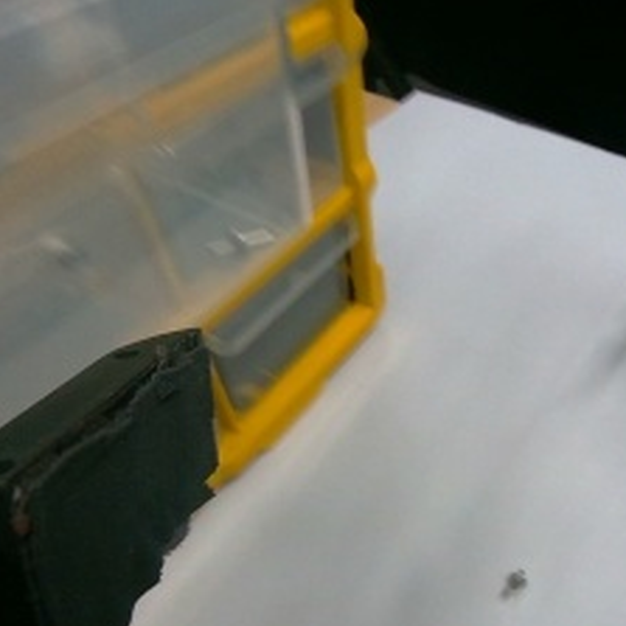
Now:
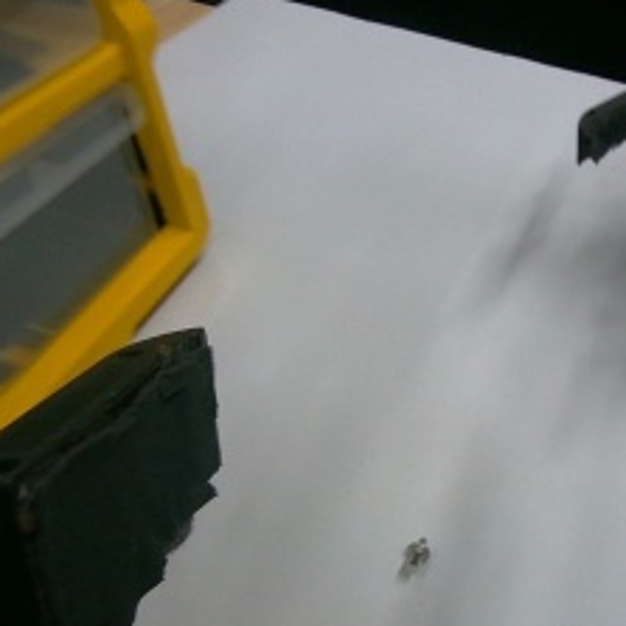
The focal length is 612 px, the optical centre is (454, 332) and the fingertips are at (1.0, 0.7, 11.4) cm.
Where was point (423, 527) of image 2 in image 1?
[523, 561]
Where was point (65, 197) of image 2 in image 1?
[306, 294]
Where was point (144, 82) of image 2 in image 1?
[362, 213]
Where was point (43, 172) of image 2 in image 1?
[297, 278]
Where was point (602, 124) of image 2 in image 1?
out of view
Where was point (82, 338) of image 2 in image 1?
[294, 384]
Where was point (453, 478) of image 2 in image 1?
[550, 527]
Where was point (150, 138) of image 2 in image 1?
[357, 247]
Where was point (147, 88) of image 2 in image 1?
[363, 216]
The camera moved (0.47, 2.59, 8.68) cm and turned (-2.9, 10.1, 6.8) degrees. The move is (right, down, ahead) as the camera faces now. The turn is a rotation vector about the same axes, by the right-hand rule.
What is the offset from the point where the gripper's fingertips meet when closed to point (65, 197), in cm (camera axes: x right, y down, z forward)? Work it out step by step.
Match in image 1: (306, 294)
Lens distortion: small
Corrected for the turn = (306, 294) rotated by (2.9, -10.1, -6.8) degrees = (179, 285)
Parallax in x = 179 - 65 = 114 px
Pixels from centre = 179 - 454 = -275 px
Depth = (focal length * move right - pixels from centre * move ahead) / parallax = (612 * 0.47 - (-275) * 8.68) / 114 = (287.64 - (-2387)) / 114 = 2674.64 / 114 = 23.5 cm
Right of the camera: about -15.1 cm
Down from the camera: about -5.2 cm
From the fingertips = (right, down, depth) - fingertips = (-15.1, -5.2, 23.5) - (1.0, 0.7, 11.4) = (-16.1, -5.9, 12.1) cm
Would the fingertips close on that exact spot? no
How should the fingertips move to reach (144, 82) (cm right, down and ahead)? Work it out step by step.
Match in image 1: (362, 213)
Lens distortion: small
Corrected for the turn = (362, 213) rotated by (2.9, -10.1, -6.8) degrees = (230, 193)
Parallax in y = 193 - 82 = 111 px
Pixels from centre = 193 - 332 = -139 px
Depth = (focal length * move down - pixels from centre * move ahead) / parallax = (612 * 2.59 - (-139) * 8.68) / 111 = (1585.08 - (-1206.52)) / 111 = 2791.6 / 111 = 25.1 cm
Right of the camera: about -12.8 cm
Down from the camera: about -10.4 cm
From the fingertips = (right, down, depth) - fingertips = (-12.8, -10.4, 25.1) - (1.0, 0.7, 11.4) = (-13.8, -11.1, 13.7) cm
Would the fingertips close on that exact spot? no
